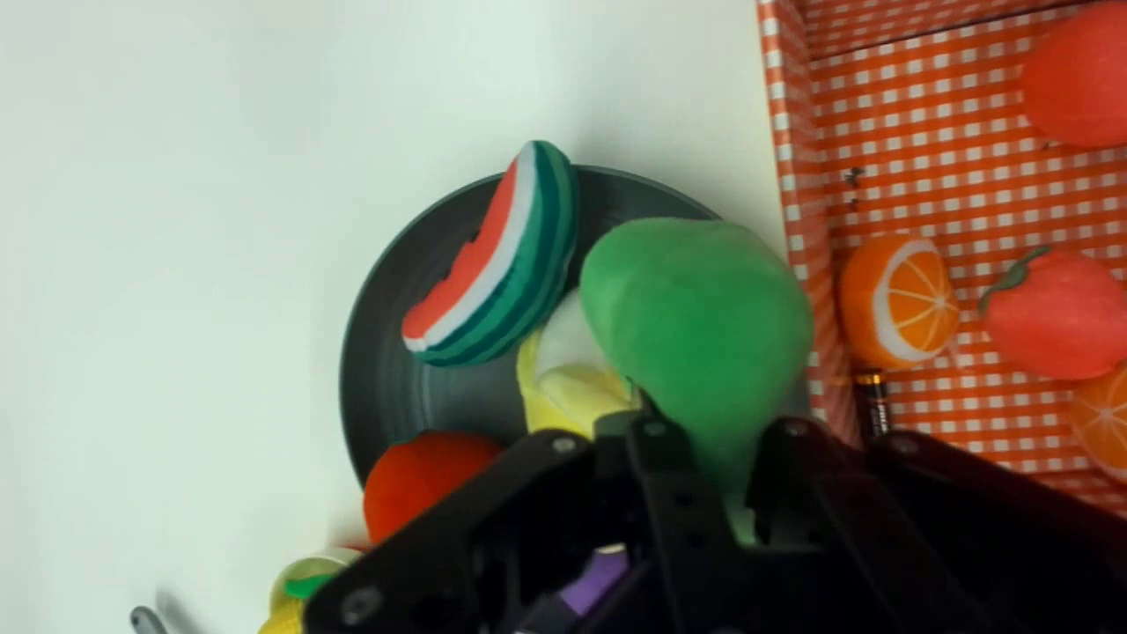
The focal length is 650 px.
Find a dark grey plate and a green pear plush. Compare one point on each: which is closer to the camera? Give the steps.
Dark grey plate: pixel (405, 397), depth ~ 38.0 cm
Green pear plush: pixel (698, 313), depth ~ 13.8 cm
Depths: 13.8 < 38.0
Closer: green pear plush
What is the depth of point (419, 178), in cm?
36.6
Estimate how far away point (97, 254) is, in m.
0.424
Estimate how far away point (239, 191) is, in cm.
39.3
